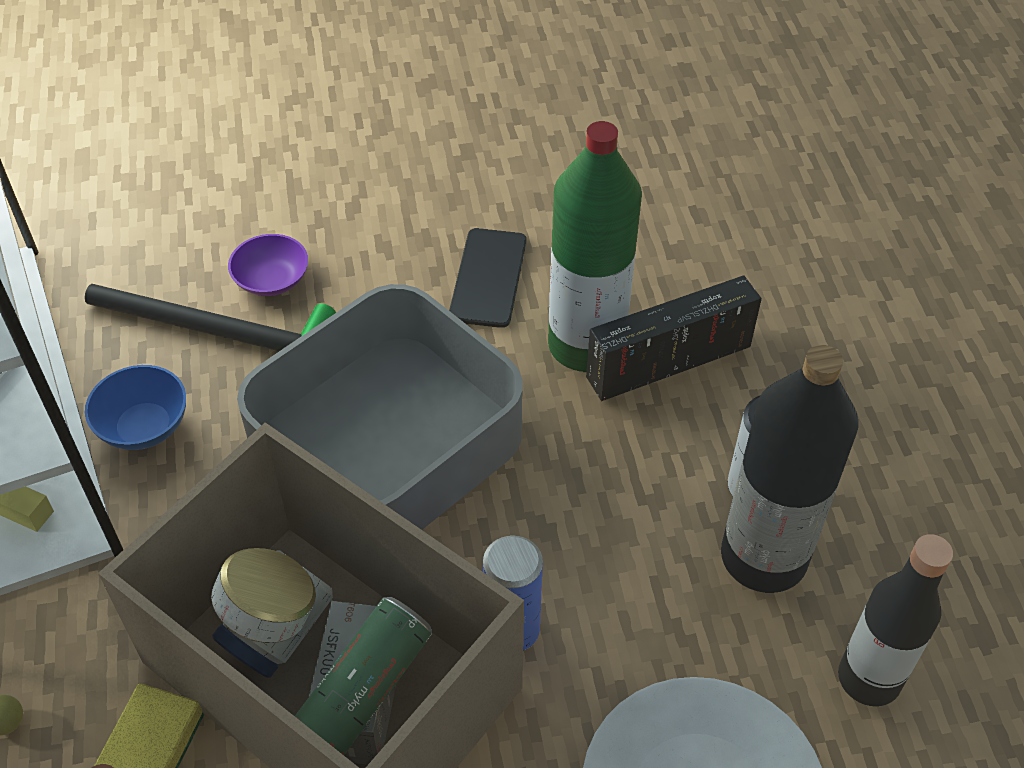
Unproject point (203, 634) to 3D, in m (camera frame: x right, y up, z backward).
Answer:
(-0.296, -0.240, -1.238)

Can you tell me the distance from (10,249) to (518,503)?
1.919ft

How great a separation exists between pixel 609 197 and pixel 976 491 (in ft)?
1.630

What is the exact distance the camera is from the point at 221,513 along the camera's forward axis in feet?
3.895

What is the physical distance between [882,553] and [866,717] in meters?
0.180

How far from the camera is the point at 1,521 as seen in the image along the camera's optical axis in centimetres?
130.5

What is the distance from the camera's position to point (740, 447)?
127.7 cm

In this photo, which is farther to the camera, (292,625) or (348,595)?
(348,595)

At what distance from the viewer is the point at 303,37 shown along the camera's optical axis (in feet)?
5.942

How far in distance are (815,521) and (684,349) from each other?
0.296 meters

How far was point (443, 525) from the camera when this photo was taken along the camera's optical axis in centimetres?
131.8

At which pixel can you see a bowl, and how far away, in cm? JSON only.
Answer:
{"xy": [268, 264], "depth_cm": 153.7}

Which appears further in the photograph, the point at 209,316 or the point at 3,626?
the point at 209,316

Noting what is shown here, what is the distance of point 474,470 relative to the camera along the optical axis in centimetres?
132.2

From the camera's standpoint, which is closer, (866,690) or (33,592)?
(866,690)

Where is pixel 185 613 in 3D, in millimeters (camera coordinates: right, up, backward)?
(-310, -218, -1225)

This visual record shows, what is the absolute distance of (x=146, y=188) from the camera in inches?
63.86

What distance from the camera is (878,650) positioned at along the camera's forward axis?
112.3 cm

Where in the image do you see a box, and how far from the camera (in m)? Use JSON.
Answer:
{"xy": [672, 337], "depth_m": 1.381}
